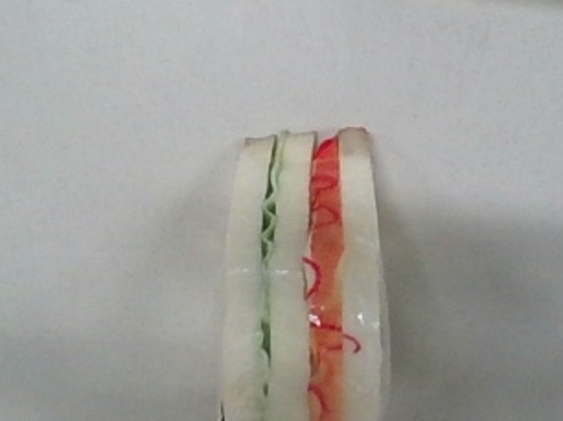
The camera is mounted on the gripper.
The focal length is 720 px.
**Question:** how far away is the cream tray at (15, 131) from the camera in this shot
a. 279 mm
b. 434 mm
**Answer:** a.

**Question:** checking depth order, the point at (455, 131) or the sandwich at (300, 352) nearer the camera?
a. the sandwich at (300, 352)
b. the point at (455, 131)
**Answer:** a.

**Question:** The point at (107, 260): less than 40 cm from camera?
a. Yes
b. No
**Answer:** a.

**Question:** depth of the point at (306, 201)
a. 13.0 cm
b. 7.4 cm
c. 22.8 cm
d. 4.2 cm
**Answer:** c.

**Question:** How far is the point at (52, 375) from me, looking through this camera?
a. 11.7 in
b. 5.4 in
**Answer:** a.

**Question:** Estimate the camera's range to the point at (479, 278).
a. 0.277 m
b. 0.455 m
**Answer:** a.

